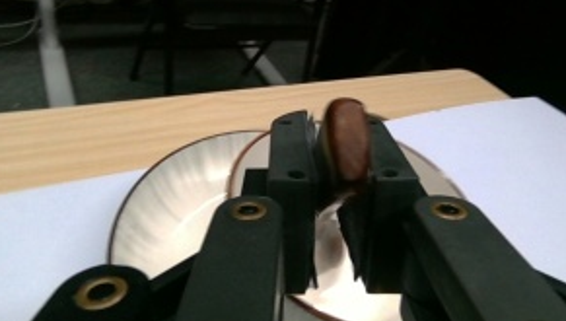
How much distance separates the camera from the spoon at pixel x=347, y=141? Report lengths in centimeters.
8.6 cm
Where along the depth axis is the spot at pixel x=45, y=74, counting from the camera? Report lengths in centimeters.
136.2 cm
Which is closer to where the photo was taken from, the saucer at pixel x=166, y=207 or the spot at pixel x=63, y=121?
the saucer at pixel x=166, y=207
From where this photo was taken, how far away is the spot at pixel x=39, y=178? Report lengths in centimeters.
27.6 cm
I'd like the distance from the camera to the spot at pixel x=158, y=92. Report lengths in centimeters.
146.4 cm
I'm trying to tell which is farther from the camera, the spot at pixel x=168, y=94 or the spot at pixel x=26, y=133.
the spot at pixel x=168, y=94
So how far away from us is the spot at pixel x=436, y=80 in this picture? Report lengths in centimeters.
53.1 cm
